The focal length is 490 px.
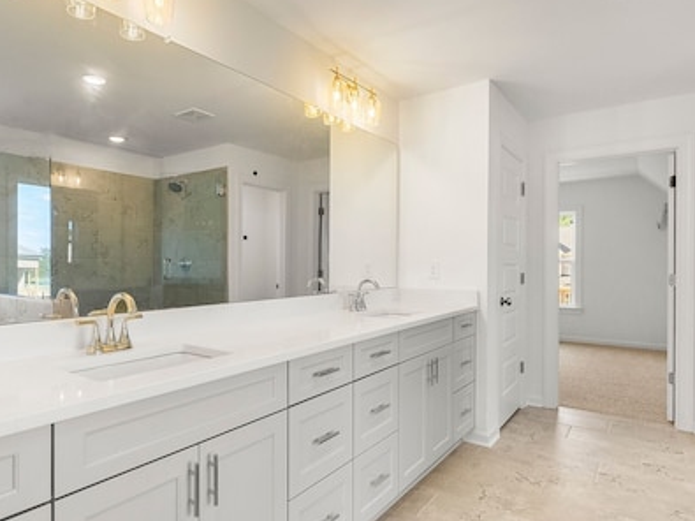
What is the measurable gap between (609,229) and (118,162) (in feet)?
22.8

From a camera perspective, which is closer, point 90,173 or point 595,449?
point 90,173

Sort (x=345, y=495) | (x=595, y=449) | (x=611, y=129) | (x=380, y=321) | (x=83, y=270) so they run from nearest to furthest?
(x=83, y=270), (x=345, y=495), (x=380, y=321), (x=595, y=449), (x=611, y=129)

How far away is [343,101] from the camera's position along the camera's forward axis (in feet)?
9.25

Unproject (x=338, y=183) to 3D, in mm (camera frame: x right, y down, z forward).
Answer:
(-72, -459, 2961)

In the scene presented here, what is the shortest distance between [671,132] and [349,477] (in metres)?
3.40

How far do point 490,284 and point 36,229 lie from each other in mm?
2633

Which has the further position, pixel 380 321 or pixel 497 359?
pixel 497 359

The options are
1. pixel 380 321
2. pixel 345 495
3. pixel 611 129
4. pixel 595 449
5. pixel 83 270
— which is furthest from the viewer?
pixel 611 129

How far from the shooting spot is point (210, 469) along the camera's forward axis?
129 centimetres

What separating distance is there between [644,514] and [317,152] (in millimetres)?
2402

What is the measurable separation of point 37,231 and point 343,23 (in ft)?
5.68

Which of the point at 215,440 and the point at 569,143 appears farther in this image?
the point at 569,143

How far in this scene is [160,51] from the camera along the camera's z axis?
1789 millimetres

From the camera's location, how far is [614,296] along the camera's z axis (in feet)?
23.4

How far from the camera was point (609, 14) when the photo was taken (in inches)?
99.3

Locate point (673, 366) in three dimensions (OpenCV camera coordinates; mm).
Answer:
(2274, 765, 3852)

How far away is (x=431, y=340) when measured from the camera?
2672 mm

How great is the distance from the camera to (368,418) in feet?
6.76

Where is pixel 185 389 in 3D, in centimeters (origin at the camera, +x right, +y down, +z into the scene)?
(-43, 34, 124)

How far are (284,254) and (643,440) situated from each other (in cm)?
271

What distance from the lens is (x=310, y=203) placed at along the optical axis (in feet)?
9.10

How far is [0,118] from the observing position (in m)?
1.37
